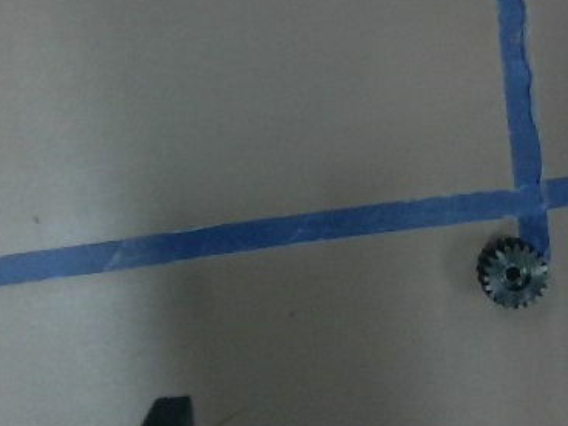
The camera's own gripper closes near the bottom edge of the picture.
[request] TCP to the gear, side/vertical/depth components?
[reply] right by 1.5 inches, up by 0.5 inches, forward by 2.9 inches
